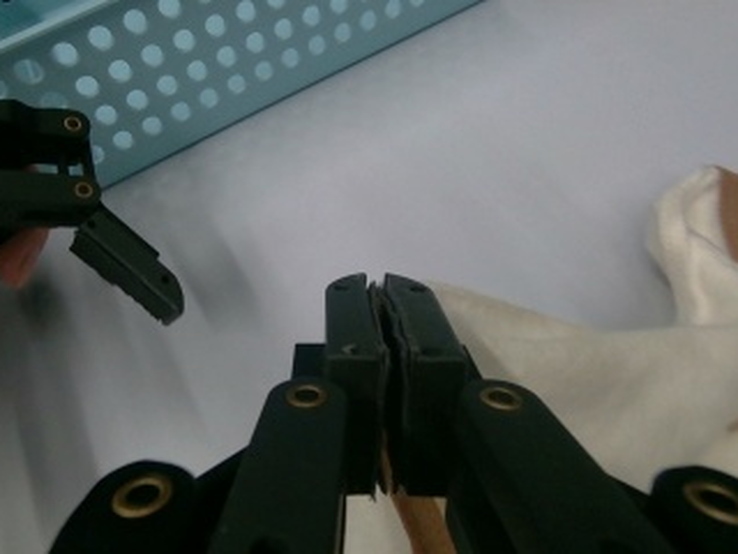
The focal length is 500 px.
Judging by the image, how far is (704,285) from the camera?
0.170 m

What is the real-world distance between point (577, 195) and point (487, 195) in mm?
35

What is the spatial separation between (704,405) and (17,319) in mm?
254

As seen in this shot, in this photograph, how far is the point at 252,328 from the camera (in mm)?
194

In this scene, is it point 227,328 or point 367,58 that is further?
point 367,58

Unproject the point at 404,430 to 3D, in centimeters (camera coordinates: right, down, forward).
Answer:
(0.5, 2.3, 7.5)

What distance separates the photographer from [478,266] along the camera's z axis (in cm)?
19.9

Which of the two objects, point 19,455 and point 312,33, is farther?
point 312,33

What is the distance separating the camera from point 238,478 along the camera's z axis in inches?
2.09

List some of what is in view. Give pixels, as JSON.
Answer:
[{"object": "garment", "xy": [586, 370]}]

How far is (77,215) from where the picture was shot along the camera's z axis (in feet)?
0.480

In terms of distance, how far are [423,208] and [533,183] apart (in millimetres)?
47

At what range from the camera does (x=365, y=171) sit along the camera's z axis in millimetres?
231

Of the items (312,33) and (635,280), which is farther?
(312,33)

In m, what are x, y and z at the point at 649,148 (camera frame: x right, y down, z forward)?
(0.117, -0.054, 0.221)

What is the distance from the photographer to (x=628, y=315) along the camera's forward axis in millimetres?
183

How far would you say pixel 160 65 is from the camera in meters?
0.211

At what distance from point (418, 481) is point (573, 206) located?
0.164 metres
